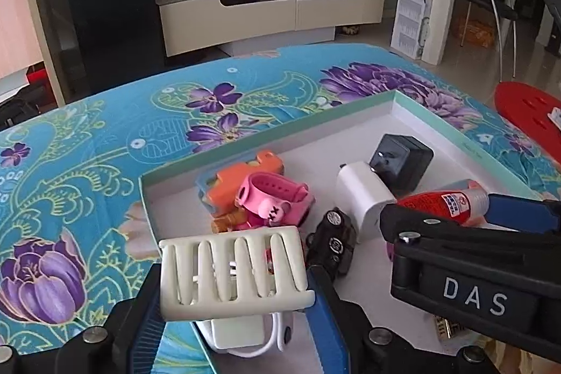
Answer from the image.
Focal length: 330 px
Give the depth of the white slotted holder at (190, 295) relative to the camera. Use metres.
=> 0.102
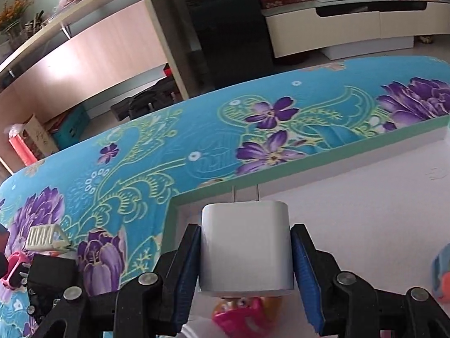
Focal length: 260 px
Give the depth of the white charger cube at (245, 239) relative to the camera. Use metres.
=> 0.105
